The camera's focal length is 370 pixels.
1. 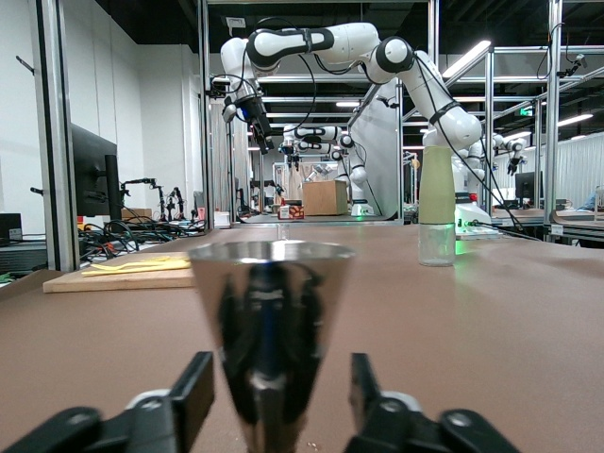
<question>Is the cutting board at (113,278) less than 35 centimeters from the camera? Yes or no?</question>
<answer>No.</answer>
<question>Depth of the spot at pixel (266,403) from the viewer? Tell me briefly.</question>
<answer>11.4 centimeters or so.</answer>
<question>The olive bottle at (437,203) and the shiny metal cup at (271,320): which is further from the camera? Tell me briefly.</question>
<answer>The olive bottle, it's more distant.</answer>
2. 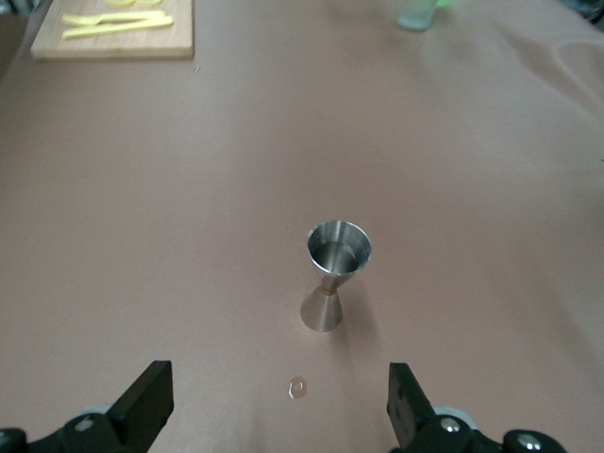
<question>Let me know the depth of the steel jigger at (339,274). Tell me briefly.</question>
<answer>28.1 centimeters or so.</answer>
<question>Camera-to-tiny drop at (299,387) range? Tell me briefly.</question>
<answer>31.5 centimeters, roughly.</answer>
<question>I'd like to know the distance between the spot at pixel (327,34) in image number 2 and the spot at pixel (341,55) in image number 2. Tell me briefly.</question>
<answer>About 7.8 centimeters.</answer>
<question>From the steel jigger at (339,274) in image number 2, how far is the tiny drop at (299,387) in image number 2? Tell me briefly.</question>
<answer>Estimated: 11.2 centimeters.</answer>
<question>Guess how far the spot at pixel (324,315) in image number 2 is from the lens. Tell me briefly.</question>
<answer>I'd say 35.4 centimeters.</answer>
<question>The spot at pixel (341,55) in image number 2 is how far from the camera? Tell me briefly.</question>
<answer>Estimated at 65.8 centimeters.</answer>
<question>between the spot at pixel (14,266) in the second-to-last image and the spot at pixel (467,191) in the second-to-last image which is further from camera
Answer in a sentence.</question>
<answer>The more distant is the spot at pixel (467,191) in the second-to-last image.</answer>
